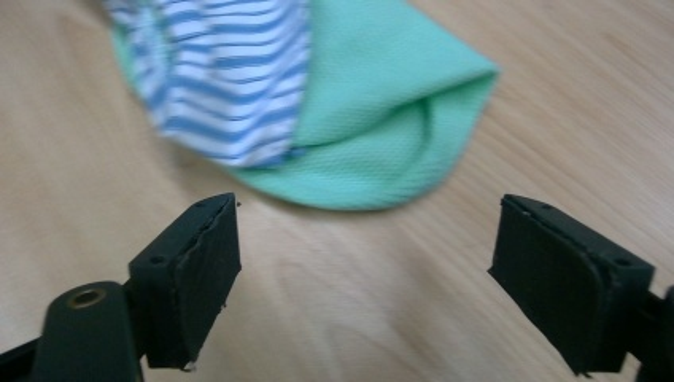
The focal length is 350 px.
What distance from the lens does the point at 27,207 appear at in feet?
0.398

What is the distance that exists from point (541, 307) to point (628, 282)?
0.070 ft

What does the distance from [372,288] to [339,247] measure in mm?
19

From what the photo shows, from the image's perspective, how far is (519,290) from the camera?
0.086m

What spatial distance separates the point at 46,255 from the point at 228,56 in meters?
0.093

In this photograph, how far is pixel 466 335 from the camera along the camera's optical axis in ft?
0.395

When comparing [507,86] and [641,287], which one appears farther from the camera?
[507,86]

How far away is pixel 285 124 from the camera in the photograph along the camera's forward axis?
0.128 m

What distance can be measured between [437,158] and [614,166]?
0.289ft

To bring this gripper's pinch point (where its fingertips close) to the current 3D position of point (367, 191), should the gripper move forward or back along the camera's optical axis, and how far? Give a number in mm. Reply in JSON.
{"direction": "forward", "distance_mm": 22}

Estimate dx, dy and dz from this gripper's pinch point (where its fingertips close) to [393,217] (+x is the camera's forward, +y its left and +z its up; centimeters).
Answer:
(2.3, -1.4, -0.2)

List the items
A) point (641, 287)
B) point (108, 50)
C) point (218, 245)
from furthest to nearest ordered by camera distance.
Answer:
point (108, 50) > point (218, 245) > point (641, 287)

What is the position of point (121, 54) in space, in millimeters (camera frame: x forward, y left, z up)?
(150, 94, 60)

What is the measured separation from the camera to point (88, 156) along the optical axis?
132mm

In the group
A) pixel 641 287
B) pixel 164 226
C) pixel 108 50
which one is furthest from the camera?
pixel 108 50

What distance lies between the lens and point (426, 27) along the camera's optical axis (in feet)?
0.496

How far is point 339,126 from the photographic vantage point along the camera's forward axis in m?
0.135

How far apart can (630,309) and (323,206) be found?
3.60 inches

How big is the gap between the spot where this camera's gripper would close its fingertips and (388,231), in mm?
24

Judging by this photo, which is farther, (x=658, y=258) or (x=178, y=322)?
(x=658, y=258)

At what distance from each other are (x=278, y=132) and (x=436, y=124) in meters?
0.066

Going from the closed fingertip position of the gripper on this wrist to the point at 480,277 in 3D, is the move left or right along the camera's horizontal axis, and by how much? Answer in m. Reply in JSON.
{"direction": "right", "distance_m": 0.046}

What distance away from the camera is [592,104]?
0.565 ft

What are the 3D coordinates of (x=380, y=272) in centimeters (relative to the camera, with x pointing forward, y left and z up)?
(12.6, -1.6, -3.0)

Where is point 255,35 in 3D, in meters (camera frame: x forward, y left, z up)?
(0.132, 0.031, 0.060)

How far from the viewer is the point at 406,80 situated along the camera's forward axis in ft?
0.459
